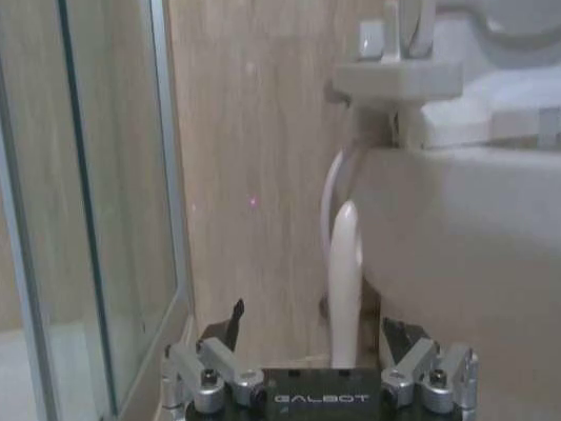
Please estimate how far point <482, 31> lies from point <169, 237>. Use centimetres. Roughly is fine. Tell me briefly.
Point <482, 31> and point <169, 237> are 62 centimetres apart.
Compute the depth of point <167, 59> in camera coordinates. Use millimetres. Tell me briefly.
Seen from the camera, point <167, 59> lies at a depth of 712 millimetres.
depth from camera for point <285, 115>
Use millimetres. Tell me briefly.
Point <285, 115> lies at roughly 740 millimetres from the camera.
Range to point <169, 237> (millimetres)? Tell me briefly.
From the lens, point <169, 237> is about 718 millimetres away.
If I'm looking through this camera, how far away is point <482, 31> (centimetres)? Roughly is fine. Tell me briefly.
Point <482, 31> lies at roughly 50 centimetres from the camera.
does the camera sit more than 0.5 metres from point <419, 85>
nope
